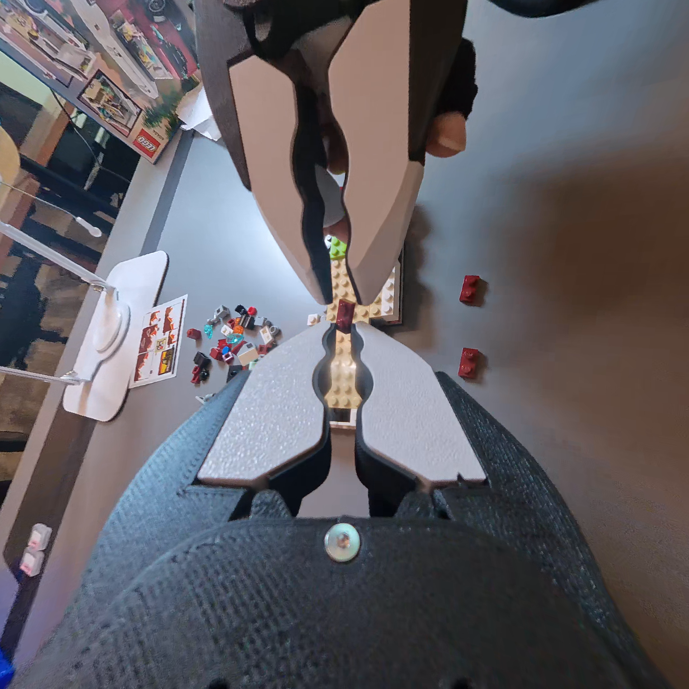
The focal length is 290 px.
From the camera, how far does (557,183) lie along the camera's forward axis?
0.167 m

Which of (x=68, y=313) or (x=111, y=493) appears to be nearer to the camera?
(x=111, y=493)

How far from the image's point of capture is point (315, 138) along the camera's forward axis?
0.380 ft

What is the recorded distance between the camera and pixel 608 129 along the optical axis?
0.161 m

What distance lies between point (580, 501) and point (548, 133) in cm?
20.6

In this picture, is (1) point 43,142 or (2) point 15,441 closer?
(1) point 43,142

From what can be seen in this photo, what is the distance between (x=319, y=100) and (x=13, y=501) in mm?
630

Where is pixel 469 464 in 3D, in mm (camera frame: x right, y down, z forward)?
(29, 28, 67)

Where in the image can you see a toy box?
(112, 74)

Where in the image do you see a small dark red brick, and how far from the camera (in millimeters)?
[345,316], 135 millimeters

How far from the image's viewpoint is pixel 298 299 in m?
0.244

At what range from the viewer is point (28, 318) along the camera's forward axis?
1.507 meters

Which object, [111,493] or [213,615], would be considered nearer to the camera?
[213,615]

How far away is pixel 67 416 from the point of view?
399 millimetres

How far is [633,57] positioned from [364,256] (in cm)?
21.2

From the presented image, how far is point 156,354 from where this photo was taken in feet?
1.082

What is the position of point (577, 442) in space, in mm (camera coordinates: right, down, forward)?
(106, 44, 131)

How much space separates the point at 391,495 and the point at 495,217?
179 millimetres

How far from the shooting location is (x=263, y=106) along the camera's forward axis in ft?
0.348
